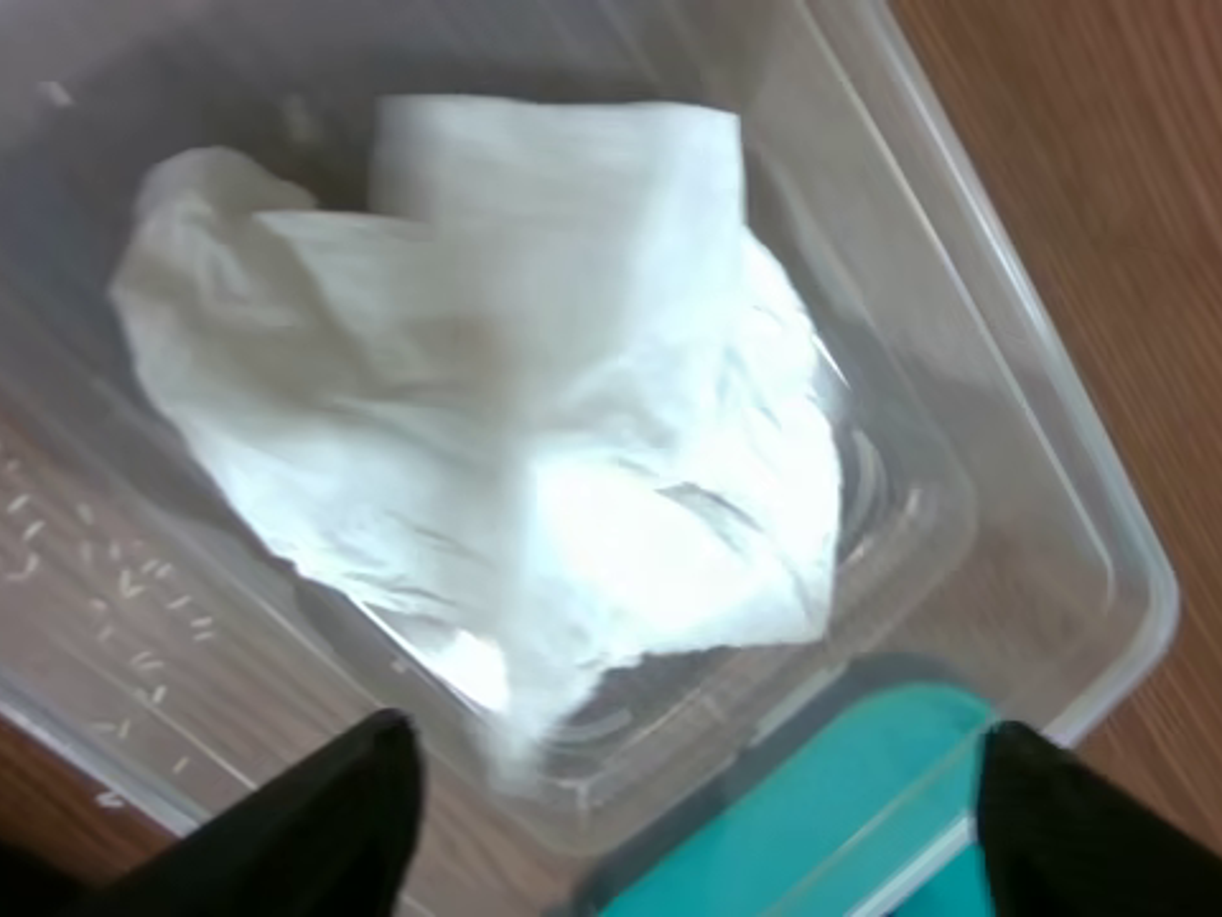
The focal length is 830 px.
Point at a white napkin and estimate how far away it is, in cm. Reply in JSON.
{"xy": [477, 383], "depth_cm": 20.2}
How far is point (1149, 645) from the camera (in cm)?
19.7
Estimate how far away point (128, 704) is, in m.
0.24
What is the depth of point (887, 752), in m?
0.30
